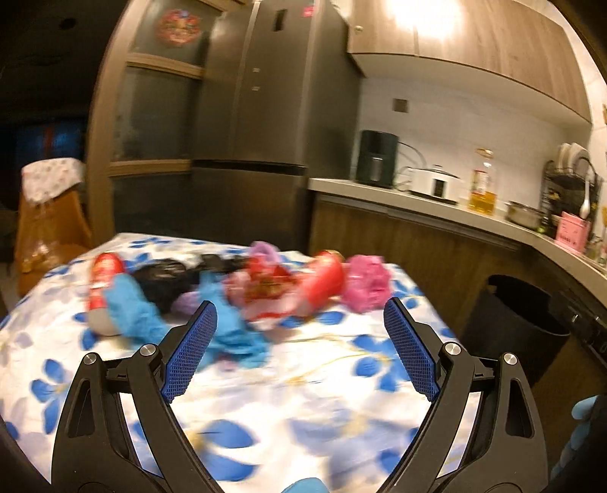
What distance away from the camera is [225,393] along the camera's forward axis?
17.0cm

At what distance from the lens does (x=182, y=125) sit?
111.8 cm

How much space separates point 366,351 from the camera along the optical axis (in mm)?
245

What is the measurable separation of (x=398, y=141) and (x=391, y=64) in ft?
1.604

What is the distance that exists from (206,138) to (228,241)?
0.566 meters

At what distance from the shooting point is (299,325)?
281mm

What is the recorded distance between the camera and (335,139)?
3.582ft

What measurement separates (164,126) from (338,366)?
1369 millimetres

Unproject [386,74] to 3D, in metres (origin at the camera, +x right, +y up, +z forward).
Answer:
(0.527, 1.034, 1.083)

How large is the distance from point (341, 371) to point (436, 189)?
0.988 meters

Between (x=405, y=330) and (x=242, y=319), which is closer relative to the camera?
(x=405, y=330)

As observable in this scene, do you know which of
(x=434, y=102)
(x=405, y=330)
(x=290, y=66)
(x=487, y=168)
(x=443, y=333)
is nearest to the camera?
(x=405, y=330)

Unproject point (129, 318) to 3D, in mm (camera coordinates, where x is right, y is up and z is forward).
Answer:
(-174, -78, 177)

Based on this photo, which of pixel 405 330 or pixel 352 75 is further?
pixel 352 75

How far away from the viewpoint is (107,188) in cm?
80.1

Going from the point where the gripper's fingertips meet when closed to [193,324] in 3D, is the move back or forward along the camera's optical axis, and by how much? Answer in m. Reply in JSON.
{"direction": "back", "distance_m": 0.042}

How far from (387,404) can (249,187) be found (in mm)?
948

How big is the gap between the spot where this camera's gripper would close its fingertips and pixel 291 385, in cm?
12.2

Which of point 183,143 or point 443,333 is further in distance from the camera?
point 183,143

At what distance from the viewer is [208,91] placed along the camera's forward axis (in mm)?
993

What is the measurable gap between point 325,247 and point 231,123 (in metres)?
0.725

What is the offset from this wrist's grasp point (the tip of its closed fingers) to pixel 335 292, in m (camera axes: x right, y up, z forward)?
(0.048, -0.036, 0.185)

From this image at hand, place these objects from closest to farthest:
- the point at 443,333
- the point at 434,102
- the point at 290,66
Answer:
the point at 443,333 < the point at 290,66 < the point at 434,102

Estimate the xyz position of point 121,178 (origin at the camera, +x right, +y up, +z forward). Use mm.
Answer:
(-889, 314, 856)

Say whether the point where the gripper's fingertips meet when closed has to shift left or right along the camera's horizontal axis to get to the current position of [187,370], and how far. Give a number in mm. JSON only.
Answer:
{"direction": "left", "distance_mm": 45}

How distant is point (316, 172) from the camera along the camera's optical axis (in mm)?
999

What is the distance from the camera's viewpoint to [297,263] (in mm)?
482
